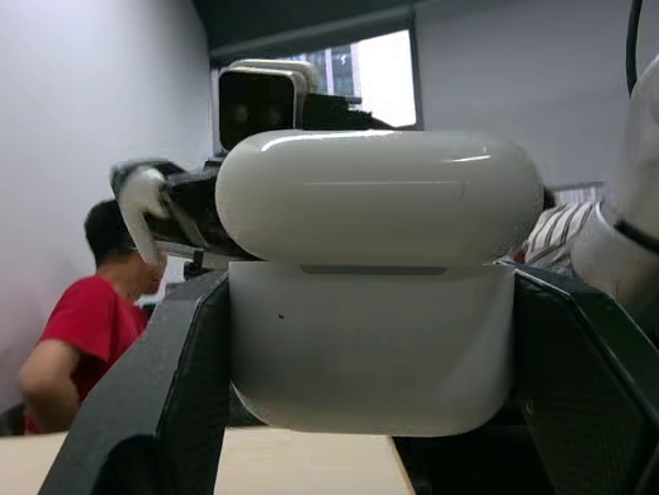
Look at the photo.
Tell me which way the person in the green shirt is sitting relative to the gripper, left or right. The shirt is red rather than green, and the person wearing it is on the left side of the picture.
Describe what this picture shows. A glossy white rounded case is held between two dark gripper jaws, with robotic equipment, a person in a red shirt and a bright window in the background.
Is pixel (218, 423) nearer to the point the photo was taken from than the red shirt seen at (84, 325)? Yes
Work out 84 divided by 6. 84 divided by 6 is 14.
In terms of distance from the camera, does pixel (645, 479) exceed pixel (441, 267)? No
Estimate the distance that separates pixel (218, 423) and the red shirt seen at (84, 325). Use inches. 38.6 inches
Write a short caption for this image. A robot gripper holds up a white case in an indoor workspace.
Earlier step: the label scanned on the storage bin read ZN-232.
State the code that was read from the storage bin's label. The storage bin's label read ZN-232.
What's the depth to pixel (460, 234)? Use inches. 3.1 inches
